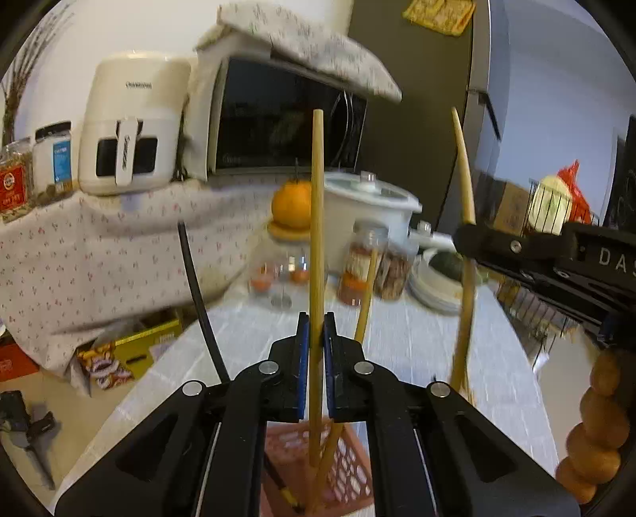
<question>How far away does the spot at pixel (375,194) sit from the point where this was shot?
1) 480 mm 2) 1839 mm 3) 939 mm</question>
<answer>1</answer>
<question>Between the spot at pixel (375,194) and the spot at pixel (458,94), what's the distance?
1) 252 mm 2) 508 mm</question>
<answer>2</answer>
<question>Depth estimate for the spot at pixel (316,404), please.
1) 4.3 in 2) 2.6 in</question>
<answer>1</answer>
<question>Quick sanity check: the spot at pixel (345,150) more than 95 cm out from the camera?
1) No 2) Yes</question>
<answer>1</answer>
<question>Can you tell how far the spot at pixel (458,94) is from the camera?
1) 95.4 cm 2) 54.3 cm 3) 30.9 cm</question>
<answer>2</answer>
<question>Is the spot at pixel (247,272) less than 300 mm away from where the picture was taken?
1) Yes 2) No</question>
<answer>2</answer>
